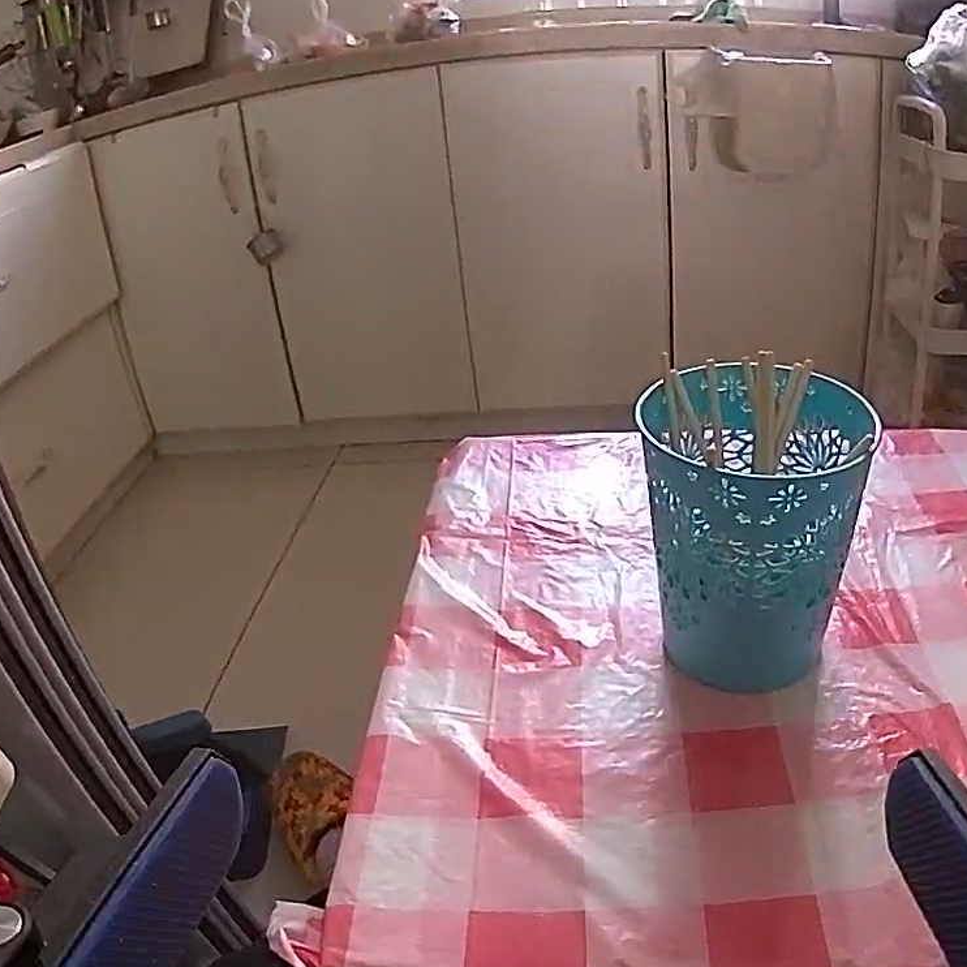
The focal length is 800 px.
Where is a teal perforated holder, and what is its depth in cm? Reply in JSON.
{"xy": [755, 533], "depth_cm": 38.2}
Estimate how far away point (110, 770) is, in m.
0.506
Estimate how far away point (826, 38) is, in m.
1.078
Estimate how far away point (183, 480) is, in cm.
156.8
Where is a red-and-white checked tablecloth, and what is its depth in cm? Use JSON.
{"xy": [566, 859], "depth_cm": 37.0}
